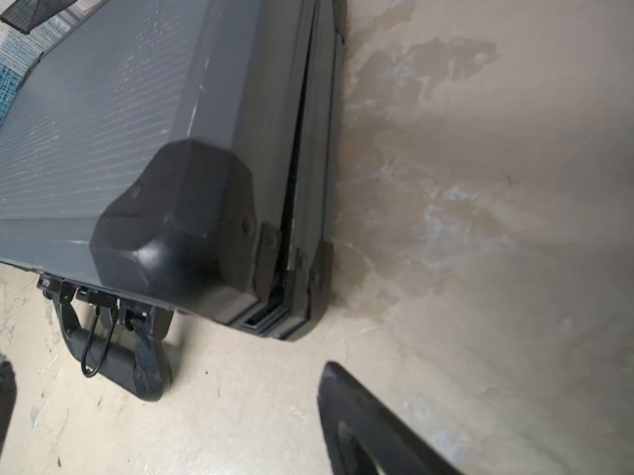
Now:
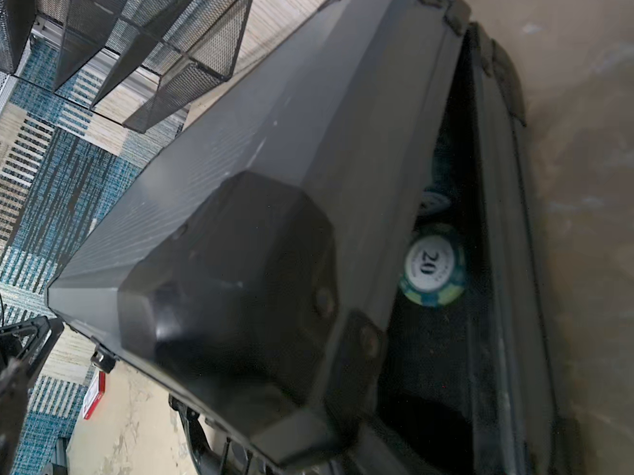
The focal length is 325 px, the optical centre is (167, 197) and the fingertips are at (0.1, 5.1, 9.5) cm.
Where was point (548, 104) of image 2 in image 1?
[361, 30]
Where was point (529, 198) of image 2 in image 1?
[336, 100]
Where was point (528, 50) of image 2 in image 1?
out of view
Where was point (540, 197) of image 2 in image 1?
[343, 100]
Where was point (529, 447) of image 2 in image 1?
[300, 252]
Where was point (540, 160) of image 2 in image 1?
[348, 73]
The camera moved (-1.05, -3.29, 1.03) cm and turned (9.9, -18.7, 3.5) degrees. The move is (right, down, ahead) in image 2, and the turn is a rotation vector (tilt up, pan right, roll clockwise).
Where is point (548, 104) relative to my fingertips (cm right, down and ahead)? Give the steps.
Match in image 1: (361, 30)
Lens distortion: small, but non-square pixels can throw off triangulation
Estimated depth ≈ 16.3 cm
Right of the camera ≈ 19.2 cm
Down from the camera ≈ -4.4 cm
Offset = (right, down, depth) - fingertips = (19.2, -4.4, 16.3) - (0.1, 5.1, 9.5) = (19.1, -9.5, 6.8) cm
Would closing now pinch that exact spot? no
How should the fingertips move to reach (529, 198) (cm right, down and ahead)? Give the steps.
Match in image 1: (336, 100)
Lens distortion: small, but non-square pixels can throw off triangulation
Estimated depth ≈ 14.7 cm
Right of the camera = (x - centre x) · depth / focal length = (529 - 167) · 14.7 / 325 = 16.4 cm
Down from the camera = (y - centre y) · depth / focal length = (198 - 197) · 14.7 / 325 = 0.0 cm
Offset = (right, down, depth) - fingertips = (16.4, 0.0, 14.7) - (0.1, 5.1, 9.5) = (16.3, -5.1, 5.2) cm
Would closing now pinch that exact spot? no
